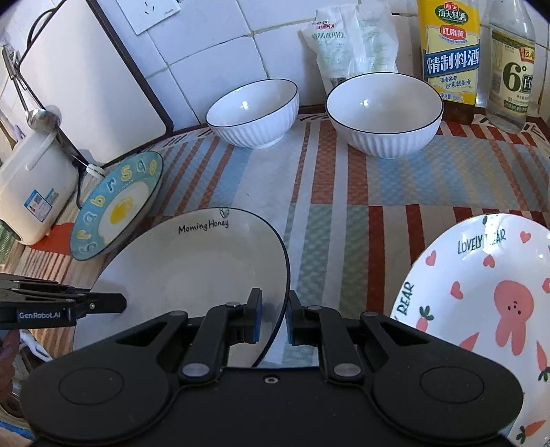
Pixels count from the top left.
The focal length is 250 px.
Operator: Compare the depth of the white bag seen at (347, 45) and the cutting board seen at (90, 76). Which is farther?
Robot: The cutting board.
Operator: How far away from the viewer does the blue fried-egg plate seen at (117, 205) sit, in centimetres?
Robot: 33.8 centimetres.
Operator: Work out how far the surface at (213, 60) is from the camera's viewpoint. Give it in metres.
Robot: 0.297 metres.
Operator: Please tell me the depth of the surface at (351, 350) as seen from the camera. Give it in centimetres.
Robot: 6.4 centimetres.
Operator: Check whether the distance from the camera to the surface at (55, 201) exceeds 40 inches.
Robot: No.
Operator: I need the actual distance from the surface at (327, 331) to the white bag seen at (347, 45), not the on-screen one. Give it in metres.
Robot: 0.303 metres.
